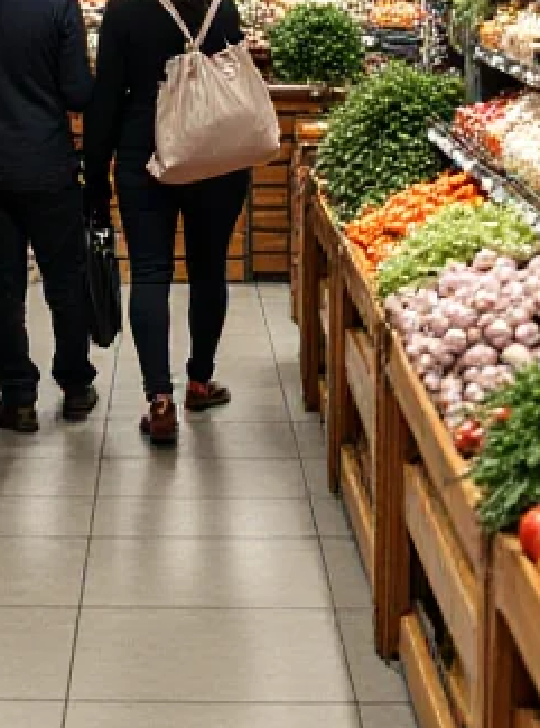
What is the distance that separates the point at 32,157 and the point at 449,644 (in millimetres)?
3055

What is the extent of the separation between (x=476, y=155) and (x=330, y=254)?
2.23 ft

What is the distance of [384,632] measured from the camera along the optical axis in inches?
213

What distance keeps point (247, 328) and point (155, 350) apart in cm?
232

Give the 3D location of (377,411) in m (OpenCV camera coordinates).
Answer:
(0.30, 0.13, 5.44)

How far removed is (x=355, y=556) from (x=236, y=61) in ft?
6.13

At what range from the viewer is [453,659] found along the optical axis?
15.7 ft

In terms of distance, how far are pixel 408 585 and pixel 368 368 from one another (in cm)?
79

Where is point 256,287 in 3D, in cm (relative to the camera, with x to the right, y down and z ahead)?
(-8, -43, 1096)

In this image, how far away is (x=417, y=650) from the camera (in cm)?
494

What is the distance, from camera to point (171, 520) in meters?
6.64

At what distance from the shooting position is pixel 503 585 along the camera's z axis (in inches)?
140

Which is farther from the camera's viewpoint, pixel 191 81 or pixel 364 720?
pixel 191 81

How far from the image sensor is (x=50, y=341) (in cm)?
940

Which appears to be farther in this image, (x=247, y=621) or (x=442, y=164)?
(x=442, y=164)

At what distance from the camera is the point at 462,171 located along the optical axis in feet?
23.6

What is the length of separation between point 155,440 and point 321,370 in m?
0.97

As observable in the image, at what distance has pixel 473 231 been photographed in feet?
18.8

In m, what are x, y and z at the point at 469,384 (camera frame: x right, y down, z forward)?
(0.47, 0.05, 4.64)

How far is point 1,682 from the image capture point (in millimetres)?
5245
